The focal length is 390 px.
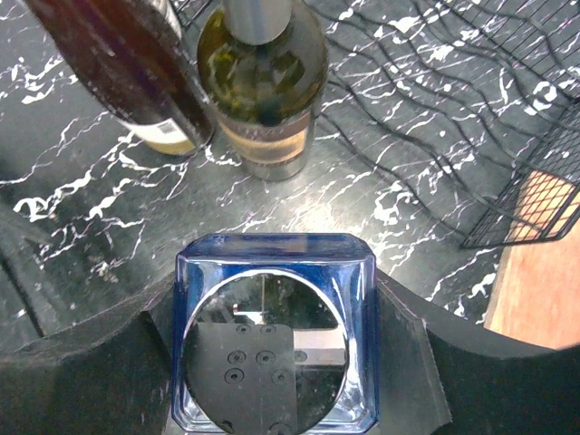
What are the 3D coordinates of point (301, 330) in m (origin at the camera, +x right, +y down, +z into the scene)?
(0.003, 0.033, 0.115)

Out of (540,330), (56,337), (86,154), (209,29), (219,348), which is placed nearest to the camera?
(56,337)

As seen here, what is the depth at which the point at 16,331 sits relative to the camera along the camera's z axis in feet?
1.254

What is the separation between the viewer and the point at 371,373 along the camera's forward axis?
120 millimetres

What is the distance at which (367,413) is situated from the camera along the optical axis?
0.377 feet

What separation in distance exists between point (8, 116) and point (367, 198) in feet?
1.248

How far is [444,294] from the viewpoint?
38.6cm

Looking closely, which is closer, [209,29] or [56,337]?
[56,337]

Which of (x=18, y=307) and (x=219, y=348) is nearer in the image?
(x=219, y=348)

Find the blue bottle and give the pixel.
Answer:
(275, 248)

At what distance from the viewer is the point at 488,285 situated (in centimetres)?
38.7

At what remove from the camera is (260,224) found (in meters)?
0.392

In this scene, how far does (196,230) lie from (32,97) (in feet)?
0.736

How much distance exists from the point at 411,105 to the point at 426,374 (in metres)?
0.372

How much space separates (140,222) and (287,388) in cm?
31.8

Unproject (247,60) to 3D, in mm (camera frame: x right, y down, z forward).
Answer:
(-20, -74, 185)

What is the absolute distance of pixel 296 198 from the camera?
0.395 meters

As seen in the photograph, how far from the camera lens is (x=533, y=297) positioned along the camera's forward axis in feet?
1.224
